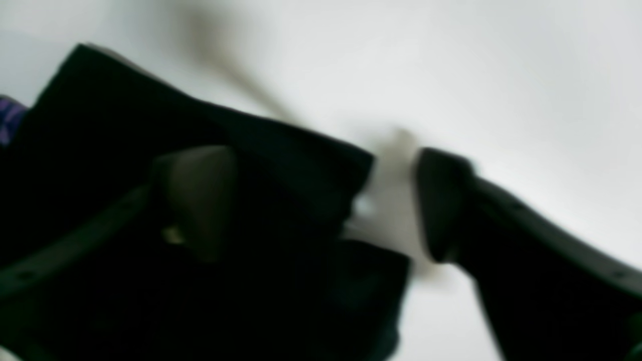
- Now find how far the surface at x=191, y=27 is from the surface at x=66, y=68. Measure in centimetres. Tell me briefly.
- Roughly 7.3 centimeters.
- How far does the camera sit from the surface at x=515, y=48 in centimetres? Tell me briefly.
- I'd estimate 9.7 centimeters.
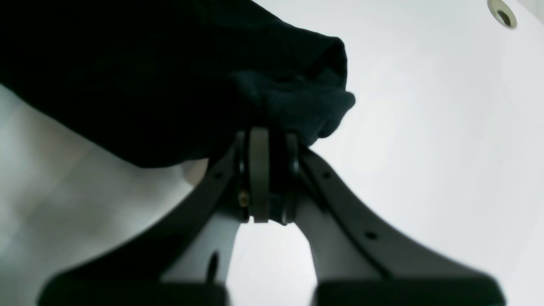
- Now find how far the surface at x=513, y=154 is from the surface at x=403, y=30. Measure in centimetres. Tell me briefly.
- Roughly 22.0 centimeters.
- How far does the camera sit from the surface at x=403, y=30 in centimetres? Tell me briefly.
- I'd estimate 32.6 centimeters.
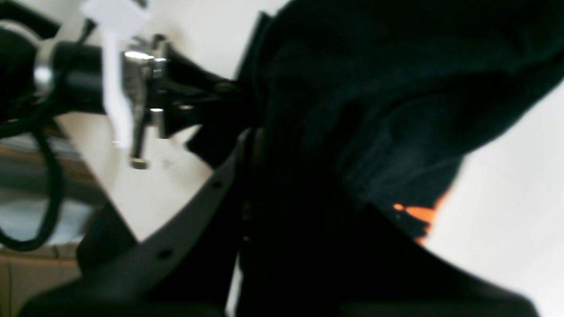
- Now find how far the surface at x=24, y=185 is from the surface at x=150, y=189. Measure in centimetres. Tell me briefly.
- Roughly 69.6 centimeters.
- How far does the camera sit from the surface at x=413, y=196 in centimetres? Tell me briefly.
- I'd estimate 19.0 centimeters.
